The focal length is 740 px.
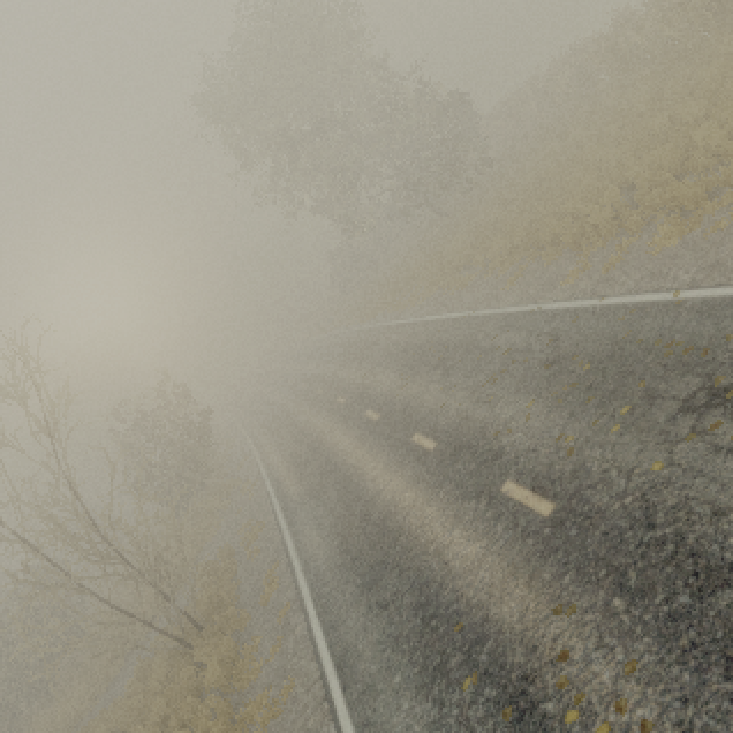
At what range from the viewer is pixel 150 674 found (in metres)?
19.8

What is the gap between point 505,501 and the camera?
10.6m

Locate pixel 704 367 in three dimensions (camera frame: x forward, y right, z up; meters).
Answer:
(9.04, 3.82, 0.08)

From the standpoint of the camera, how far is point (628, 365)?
10.6 metres

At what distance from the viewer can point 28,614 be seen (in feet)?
101

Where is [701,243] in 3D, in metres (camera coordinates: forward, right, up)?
(11.90, 5.17, 2.01)

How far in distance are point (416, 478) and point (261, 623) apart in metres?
5.13

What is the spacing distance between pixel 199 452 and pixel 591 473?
2707 centimetres

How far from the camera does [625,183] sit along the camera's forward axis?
17514mm

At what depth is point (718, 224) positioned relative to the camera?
1177 cm

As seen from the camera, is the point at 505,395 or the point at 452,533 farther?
the point at 505,395

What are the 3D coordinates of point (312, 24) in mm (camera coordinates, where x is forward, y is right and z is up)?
(30233, -2335, 15041)

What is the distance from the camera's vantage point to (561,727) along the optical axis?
707cm

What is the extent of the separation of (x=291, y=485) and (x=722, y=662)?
16945mm

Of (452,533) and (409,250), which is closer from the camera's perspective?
(452,533)

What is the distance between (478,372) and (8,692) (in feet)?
82.4

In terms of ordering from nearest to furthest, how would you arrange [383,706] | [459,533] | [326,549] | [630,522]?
[630,522] → [383,706] → [459,533] → [326,549]

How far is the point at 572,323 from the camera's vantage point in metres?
13.3

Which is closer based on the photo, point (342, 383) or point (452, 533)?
point (452, 533)

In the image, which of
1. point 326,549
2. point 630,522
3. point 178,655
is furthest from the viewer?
point 178,655
